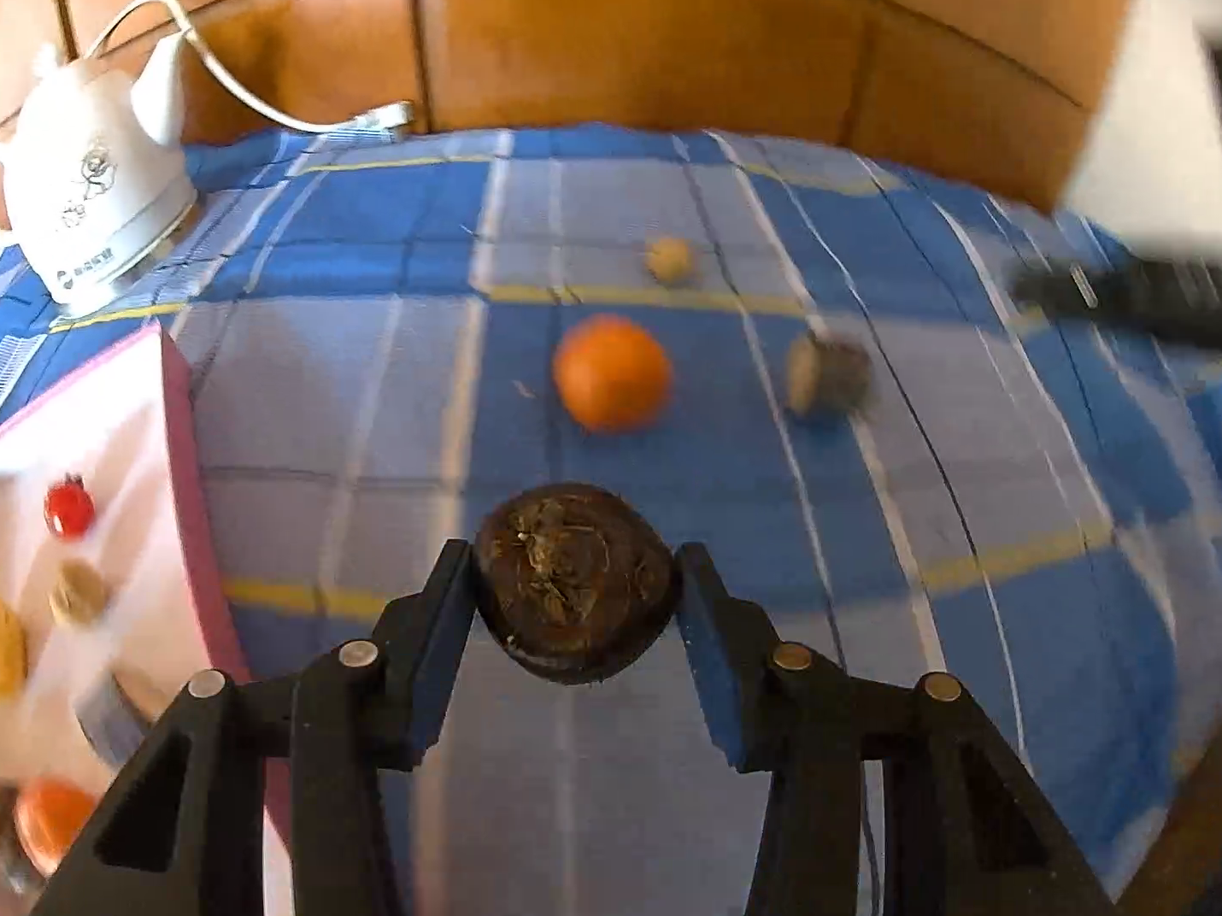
Input: Quick check: width of the whole orange located at column 612, row 372?
Output: approx. 4.0 centimeters
Input: closer to camera: the whole orange located at column 612, row 372 or the small yellowish round fruit located at column 669, row 257?
Output: the whole orange
